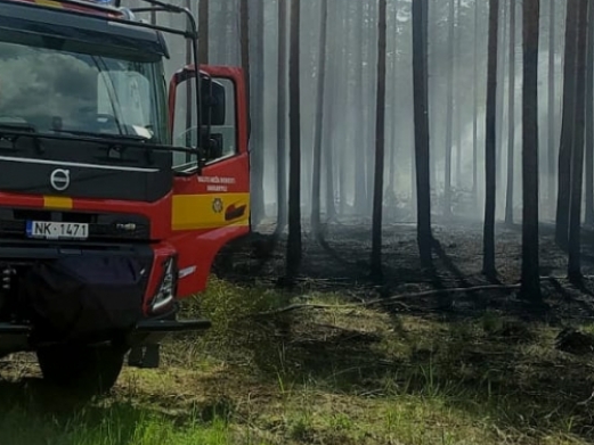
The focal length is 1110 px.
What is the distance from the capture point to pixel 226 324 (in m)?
13.4

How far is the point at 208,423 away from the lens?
8121mm

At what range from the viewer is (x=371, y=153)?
212ft

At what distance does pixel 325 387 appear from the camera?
32.5 ft

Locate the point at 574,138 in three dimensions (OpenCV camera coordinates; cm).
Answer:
(505, -153, 2064)

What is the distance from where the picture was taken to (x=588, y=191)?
32609 millimetres

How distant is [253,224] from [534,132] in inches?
753

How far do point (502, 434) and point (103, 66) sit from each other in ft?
13.0

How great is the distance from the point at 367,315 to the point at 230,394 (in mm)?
5796

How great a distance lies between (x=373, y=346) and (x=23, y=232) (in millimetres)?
5916

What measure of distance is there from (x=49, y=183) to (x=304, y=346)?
544cm

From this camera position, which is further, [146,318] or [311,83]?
[311,83]

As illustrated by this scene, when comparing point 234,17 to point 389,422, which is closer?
point 389,422

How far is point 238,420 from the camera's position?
28.1 ft

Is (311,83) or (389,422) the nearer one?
(389,422)

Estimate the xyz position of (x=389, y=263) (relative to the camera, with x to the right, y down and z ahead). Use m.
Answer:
(1.92, 0.87, 23.35)

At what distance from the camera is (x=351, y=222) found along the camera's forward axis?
39996 mm

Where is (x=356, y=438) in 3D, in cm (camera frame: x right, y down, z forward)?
(43, 157, 800)

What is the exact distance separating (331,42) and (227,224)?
40.1 metres

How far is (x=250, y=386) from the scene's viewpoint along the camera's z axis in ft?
32.9

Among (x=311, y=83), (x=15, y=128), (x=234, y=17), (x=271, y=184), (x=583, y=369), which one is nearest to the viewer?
(x=15, y=128)

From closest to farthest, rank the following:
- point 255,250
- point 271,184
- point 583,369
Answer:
point 583,369 < point 255,250 < point 271,184

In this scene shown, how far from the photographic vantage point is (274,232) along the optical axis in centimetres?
3022
